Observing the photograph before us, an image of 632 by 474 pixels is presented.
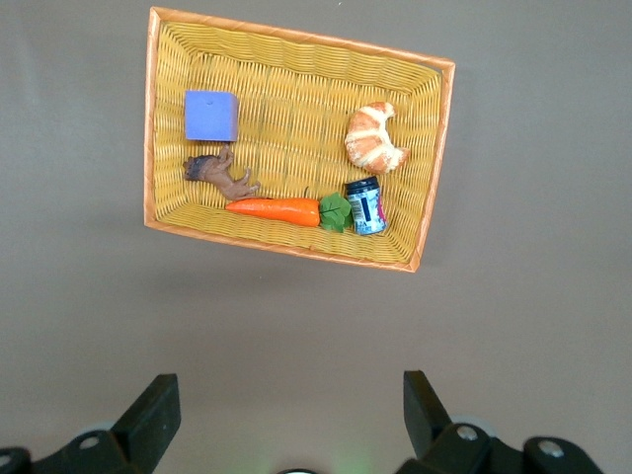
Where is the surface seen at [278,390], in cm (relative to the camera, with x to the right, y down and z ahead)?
(-6.6, 25.4, 63.7)

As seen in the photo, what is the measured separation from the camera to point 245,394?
638mm

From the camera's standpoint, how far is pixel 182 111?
54.1 centimetres

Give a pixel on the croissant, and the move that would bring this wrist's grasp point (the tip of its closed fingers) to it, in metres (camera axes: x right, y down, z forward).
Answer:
[375, 137], offset (0.089, -0.197, 0.357)

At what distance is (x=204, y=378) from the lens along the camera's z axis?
63.3cm

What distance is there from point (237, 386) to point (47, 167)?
45.4 centimetres

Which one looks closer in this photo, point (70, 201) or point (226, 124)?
point (226, 124)

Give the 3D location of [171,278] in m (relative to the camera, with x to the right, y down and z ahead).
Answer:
(-0.233, 0.064, 0.604)

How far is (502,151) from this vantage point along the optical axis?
0.56m

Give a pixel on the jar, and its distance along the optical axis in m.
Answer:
[367, 205], 0.538 m

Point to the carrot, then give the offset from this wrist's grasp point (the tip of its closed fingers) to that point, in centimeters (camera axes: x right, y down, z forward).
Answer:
[276,209], offset (-5.1, -10.2, 39.7)

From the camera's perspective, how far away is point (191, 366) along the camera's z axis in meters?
0.63

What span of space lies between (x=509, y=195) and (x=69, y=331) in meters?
0.73

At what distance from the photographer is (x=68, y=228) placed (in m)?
0.59

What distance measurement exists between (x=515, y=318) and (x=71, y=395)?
75.1 centimetres

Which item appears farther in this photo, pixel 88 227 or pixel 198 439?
pixel 198 439

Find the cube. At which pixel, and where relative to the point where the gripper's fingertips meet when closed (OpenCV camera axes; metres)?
(211, 115), offset (-0.129, -0.222, 0.337)

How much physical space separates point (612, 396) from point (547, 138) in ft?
1.48

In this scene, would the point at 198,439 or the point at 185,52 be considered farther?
the point at 198,439

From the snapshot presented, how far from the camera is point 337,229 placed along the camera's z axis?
0.56 metres

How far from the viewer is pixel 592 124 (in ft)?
1.82
